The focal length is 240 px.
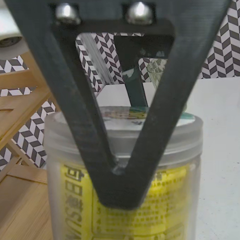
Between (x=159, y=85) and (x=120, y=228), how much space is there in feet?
0.19

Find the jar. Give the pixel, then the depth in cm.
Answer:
(140, 231), 9.7 cm

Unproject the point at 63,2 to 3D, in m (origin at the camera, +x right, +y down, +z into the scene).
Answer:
(-0.016, -0.033, 0.071)

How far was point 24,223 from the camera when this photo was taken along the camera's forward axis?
1.062 ft

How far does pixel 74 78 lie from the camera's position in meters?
0.08

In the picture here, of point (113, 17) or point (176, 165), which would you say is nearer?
point (113, 17)

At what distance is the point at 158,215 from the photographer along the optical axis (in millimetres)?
97

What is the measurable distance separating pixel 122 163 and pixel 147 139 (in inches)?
0.60

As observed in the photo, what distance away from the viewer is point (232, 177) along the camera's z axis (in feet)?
1.42

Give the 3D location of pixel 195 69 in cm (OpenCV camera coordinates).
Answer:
(2.3, -1.5, 7.1)

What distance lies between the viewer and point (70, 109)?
0.271ft

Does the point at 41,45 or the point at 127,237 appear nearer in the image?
the point at 41,45

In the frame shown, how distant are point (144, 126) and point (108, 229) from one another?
0.146ft

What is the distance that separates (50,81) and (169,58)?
0.130 ft

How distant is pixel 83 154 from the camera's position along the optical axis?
0.09 meters

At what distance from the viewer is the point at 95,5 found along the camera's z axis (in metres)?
0.07

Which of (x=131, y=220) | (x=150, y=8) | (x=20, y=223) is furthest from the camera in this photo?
(x=20, y=223)

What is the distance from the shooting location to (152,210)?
96mm
